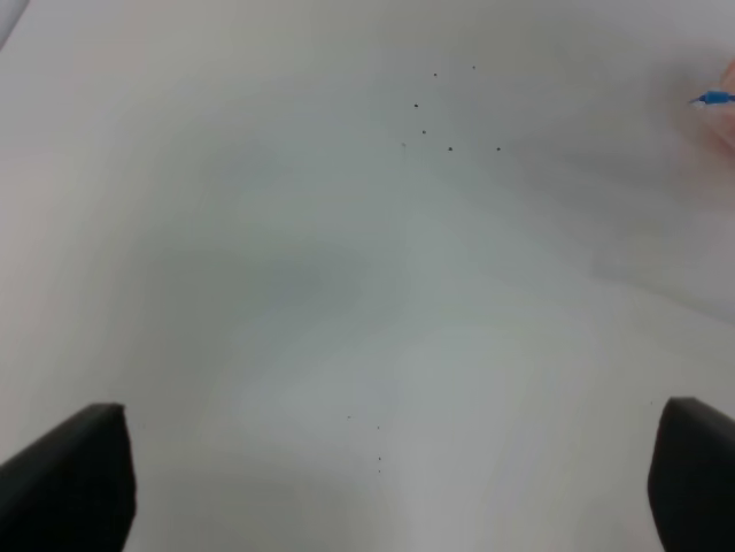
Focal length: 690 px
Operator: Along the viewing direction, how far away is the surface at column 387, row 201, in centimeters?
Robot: Somewhere near 44.7 centimeters.
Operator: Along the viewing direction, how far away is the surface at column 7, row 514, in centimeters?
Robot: Somewhere near 8.5 centimeters.
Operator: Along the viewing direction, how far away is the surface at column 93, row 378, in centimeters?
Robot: Somewhere near 37.3 centimeters.
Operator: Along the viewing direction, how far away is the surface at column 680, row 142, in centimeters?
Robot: Somewhere near 48.3 centimeters.
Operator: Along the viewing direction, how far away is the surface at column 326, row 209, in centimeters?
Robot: Somewhere near 44.3 centimeters.
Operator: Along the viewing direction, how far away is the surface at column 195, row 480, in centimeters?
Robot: Somewhere near 34.1 centimeters.
